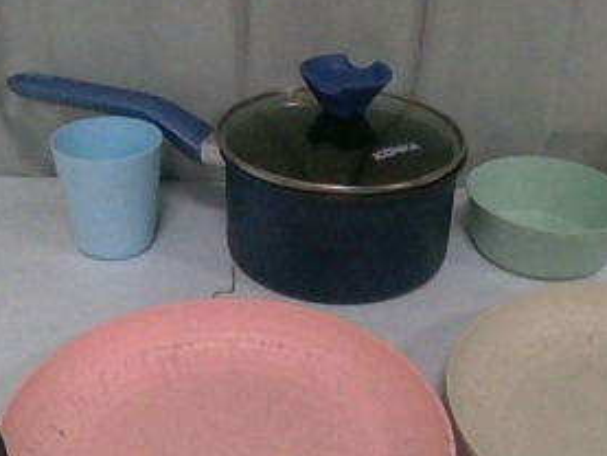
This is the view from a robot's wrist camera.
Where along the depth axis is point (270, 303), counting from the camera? approximately 53 centimetres
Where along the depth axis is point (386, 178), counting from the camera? approximately 55 centimetres
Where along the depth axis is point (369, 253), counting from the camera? approximately 56 centimetres
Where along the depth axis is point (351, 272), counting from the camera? approximately 57 centimetres
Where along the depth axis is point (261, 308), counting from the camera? approximately 53 centimetres
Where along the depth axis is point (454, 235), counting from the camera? approximately 67 centimetres
